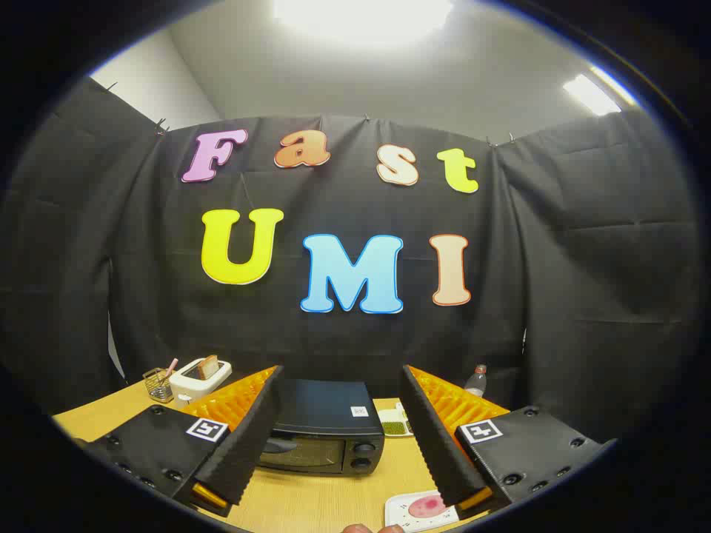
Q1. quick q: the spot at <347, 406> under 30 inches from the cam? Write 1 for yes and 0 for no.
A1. 1

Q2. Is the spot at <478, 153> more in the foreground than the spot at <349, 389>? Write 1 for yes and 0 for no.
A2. 0

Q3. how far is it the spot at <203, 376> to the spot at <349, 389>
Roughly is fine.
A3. 14 inches.

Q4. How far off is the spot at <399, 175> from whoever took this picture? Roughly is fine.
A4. 36 inches.

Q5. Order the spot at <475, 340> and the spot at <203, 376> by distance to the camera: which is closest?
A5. The spot at <203, 376>.

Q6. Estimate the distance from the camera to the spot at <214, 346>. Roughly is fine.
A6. 26 inches.

